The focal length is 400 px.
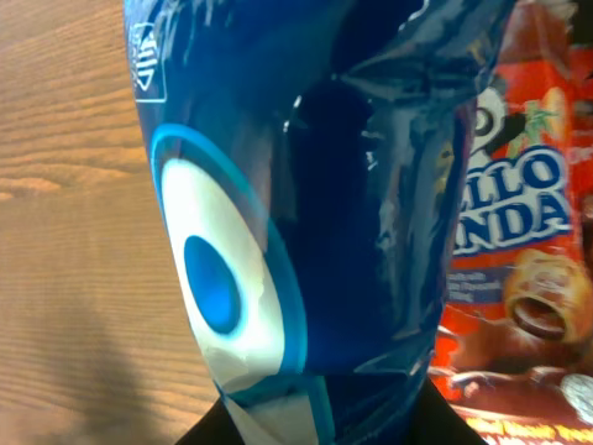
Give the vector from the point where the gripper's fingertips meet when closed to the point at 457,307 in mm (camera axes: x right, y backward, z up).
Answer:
(45, -30, 7)

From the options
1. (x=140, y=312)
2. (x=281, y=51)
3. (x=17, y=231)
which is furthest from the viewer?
(x=17, y=231)

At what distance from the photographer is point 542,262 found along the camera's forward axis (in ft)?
0.345

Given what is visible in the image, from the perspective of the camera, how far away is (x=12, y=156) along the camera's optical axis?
1.210ft

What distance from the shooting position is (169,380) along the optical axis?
28.7 cm

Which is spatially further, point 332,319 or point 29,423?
point 29,423

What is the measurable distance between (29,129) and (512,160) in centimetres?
39.1

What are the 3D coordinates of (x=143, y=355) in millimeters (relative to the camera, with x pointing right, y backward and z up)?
(-110, -298, -96)

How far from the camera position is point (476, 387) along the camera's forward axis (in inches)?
4.68

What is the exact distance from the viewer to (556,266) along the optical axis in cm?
10.3

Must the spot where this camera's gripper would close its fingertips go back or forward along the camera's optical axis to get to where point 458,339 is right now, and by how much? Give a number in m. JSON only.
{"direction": "forward", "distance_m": 0.029}

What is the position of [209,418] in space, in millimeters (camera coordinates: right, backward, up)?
(-14, -64, -31)

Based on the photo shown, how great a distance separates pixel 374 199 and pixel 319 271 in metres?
0.012

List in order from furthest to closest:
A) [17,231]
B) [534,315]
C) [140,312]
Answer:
[17,231]
[140,312]
[534,315]

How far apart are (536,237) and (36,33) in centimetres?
42.6

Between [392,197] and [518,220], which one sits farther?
[518,220]

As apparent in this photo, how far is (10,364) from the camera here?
35.7 centimetres

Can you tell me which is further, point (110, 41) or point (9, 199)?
point (9, 199)

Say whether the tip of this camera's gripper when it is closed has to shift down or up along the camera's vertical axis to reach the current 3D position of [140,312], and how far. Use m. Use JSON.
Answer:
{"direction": "down", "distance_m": 0.031}

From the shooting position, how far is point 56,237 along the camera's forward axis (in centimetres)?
34.1

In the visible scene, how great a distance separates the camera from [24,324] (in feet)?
1.158

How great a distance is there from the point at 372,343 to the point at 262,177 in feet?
0.093

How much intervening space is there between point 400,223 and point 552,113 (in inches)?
3.44

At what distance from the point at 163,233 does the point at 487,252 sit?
234 mm

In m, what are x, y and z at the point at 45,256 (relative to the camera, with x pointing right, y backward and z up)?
(-0.208, -0.345, -0.028)

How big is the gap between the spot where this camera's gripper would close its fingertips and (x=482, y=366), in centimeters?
5.6

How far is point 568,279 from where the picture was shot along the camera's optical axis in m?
0.102
